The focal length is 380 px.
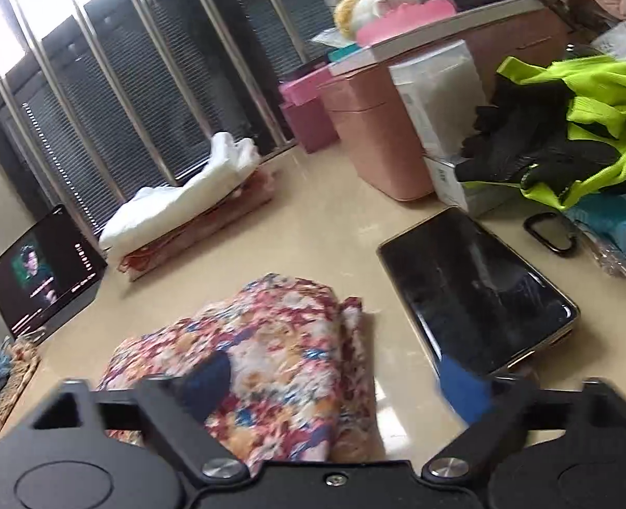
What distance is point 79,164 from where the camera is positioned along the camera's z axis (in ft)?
2.582

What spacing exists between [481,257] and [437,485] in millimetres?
193

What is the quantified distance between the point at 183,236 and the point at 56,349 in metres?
0.283

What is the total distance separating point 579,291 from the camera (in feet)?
0.570

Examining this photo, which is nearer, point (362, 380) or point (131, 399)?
point (131, 399)

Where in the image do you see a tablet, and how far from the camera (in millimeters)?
(48, 274), 681 millimeters

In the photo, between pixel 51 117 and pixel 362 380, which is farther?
pixel 51 117

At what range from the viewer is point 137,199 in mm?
639

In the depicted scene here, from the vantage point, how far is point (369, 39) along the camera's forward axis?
0.301m

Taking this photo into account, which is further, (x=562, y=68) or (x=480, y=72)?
(x=480, y=72)

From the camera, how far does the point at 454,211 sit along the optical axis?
278 mm

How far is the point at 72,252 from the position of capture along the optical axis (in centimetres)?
69.3

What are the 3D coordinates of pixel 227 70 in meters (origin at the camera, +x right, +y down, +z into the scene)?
(-0.193, -0.404, 0.771)

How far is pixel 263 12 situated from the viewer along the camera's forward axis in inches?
28.74

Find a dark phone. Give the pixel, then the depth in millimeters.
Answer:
(476,292), 198 millimeters

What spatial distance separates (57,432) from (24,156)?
1043mm

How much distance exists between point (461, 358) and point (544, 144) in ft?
0.451

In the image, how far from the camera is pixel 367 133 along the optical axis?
32.4 cm

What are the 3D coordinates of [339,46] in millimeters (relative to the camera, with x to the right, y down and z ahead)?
(40, -345, 575)
